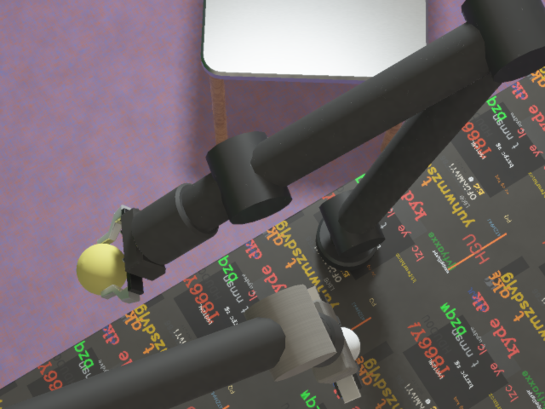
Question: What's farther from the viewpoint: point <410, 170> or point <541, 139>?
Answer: point <541, 139>

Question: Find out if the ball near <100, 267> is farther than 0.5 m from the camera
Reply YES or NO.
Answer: YES

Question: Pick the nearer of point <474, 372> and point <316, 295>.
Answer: point <316, 295>

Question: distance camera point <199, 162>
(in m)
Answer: 2.56

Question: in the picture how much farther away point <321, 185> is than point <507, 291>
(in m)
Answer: 1.01

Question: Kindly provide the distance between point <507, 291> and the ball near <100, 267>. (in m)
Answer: 0.62

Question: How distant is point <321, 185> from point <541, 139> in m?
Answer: 0.98

